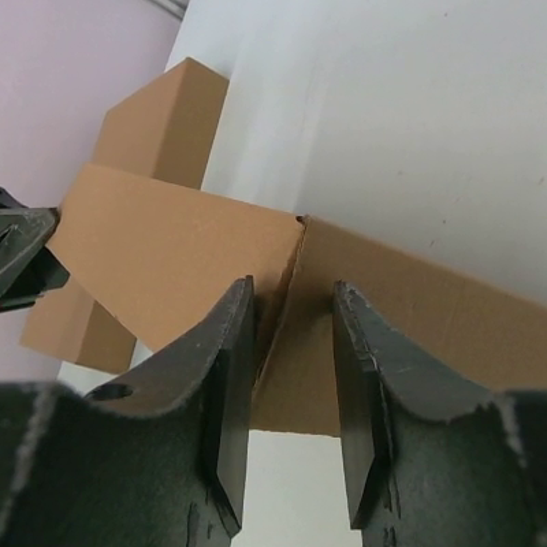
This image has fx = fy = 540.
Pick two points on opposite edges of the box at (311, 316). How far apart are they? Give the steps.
True span ≈ 6.2 cm
Edge pixels: (268, 430), (345, 230)
Span in pixels = √((345 − 268)² + (430 − 230)²) = 214 px
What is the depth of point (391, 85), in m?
0.42
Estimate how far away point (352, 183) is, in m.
0.43
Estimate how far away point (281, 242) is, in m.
0.16
